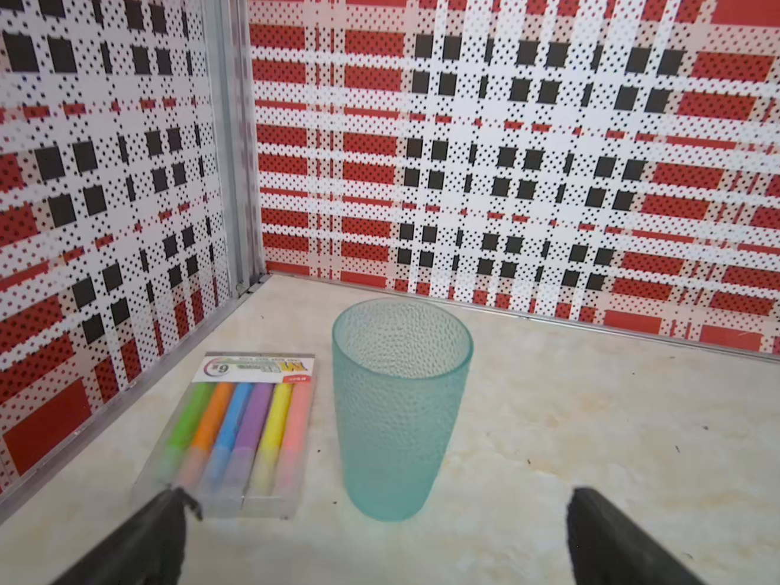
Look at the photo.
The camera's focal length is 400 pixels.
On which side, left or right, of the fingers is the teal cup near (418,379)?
right
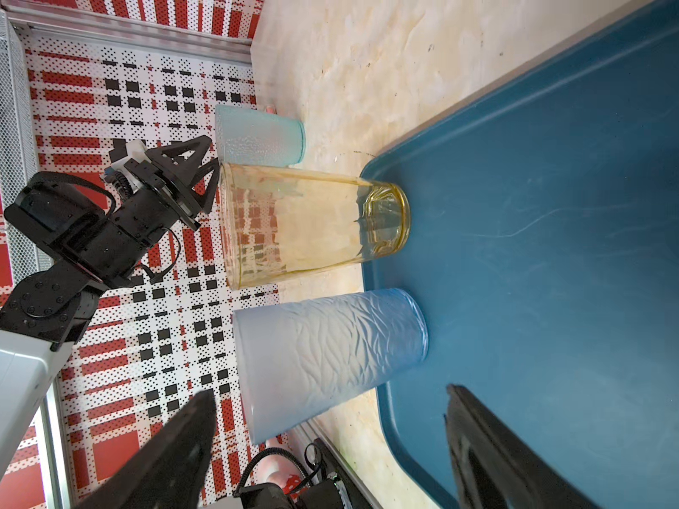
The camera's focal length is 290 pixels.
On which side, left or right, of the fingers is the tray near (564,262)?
right
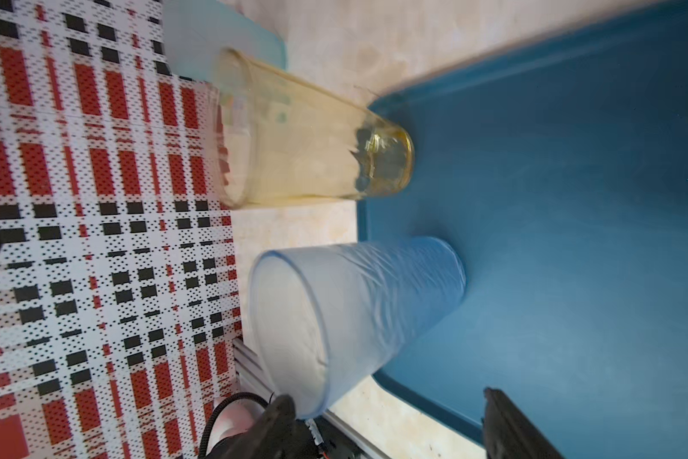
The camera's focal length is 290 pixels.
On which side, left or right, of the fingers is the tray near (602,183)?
right
